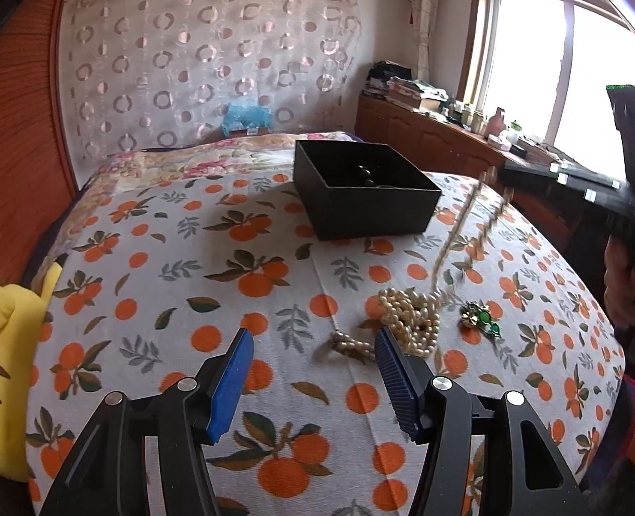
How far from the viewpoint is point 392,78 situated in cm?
158.3

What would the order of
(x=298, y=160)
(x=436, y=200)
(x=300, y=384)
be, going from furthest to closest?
(x=298, y=160)
(x=436, y=200)
(x=300, y=384)

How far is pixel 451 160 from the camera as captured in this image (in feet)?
4.504

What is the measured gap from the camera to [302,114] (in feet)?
6.281

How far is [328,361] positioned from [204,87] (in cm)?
205.0

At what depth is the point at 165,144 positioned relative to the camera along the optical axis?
1631 mm

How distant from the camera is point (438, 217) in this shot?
315mm

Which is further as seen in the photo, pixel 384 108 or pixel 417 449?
pixel 384 108

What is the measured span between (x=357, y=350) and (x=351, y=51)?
233.7cm

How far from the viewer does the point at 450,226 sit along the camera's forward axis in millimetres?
303

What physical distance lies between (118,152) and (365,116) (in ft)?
6.704

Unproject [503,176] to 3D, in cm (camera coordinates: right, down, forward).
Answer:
(12.6, -5.6, 14.0)

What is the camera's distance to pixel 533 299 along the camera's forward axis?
223 millimetres

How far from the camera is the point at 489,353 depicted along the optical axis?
0.563 feet

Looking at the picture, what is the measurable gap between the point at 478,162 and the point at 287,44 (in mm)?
1578

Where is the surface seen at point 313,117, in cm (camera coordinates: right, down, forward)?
(-2.8, -116.4, 195.8)

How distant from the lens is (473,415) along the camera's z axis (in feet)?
0.196

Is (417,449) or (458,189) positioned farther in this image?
(458,189)

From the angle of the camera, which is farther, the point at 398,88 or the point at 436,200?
the point at 398,88

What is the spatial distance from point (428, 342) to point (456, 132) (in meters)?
1.559

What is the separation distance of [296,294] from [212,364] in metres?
0.115

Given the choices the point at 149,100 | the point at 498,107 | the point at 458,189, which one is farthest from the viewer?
the point at 149,100

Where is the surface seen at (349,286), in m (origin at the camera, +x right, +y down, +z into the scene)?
(0.026, 0.023, 0.210)
